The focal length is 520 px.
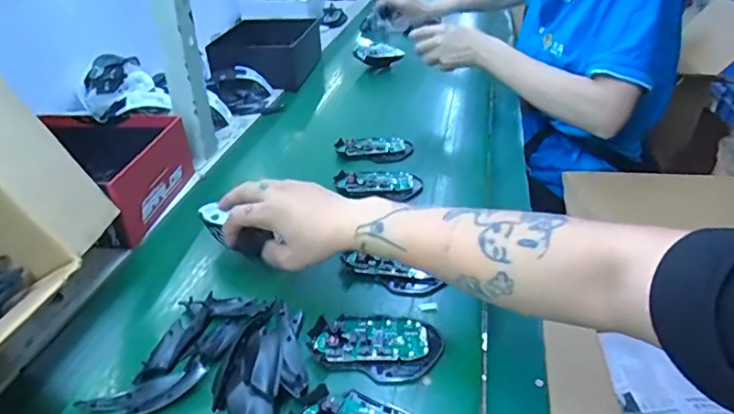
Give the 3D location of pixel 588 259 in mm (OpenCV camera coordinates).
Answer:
(158, 37, 371)

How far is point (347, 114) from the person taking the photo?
1.07 metres

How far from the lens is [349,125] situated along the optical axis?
3.496 feet

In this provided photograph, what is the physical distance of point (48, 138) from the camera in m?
0.52

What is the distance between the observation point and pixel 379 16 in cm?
122.6

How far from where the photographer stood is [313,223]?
0.48 metres

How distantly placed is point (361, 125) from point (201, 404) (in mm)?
727

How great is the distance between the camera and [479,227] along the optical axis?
0.42 m

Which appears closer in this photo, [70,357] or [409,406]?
[409,406]

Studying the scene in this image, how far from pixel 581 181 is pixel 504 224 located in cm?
47.9

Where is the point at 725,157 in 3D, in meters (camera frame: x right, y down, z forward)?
(0.858, -0.119, 1.247)

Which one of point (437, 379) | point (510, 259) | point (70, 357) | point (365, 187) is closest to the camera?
point (510, 259)

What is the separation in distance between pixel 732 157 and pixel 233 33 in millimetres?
1187

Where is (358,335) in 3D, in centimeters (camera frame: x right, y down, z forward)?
(-0.8, 11.7, 47.3)

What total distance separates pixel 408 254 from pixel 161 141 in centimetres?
39.9

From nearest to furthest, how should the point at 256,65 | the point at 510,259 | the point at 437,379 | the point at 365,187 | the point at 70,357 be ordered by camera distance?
the point at 510,259 → the point at 437,379 → the point at 70,357 → the point at 365,187 → the point at 256,65

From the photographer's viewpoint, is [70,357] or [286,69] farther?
[286,69]

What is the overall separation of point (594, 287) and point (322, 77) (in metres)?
0.84

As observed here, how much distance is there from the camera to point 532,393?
430mm

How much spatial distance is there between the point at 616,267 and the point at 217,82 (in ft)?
2.60

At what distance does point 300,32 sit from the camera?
1082 mm

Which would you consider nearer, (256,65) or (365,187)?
(365,187)

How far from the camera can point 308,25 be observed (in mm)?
1077
